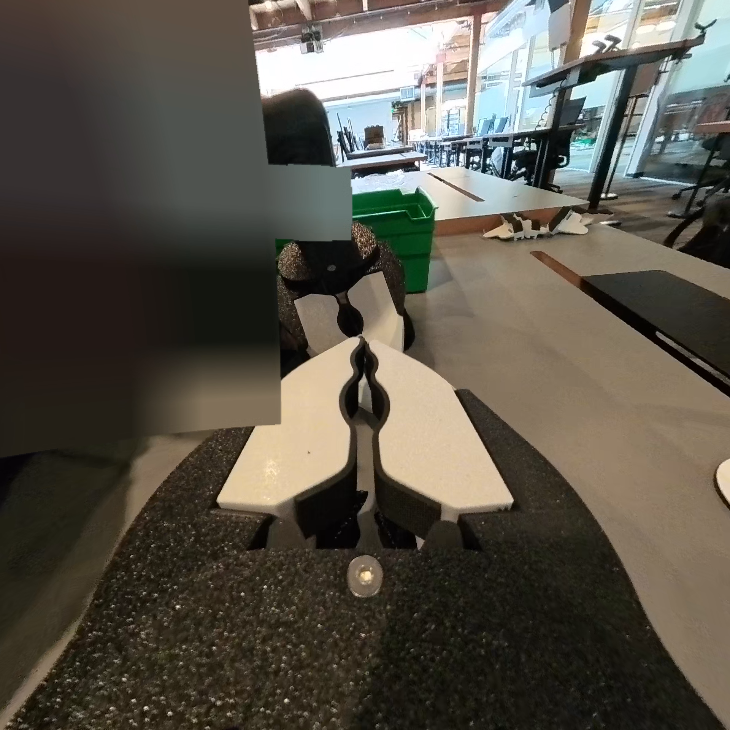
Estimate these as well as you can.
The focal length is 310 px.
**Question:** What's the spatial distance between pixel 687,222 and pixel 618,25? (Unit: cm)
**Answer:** 469.2 cm

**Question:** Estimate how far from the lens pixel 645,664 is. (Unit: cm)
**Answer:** 4.3 cm

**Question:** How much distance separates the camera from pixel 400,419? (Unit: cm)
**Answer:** 8.3 cm

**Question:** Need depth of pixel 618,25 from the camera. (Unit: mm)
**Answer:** 4259 mm

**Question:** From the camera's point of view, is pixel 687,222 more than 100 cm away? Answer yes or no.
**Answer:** yes

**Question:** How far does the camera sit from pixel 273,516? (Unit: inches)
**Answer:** 2.4 in

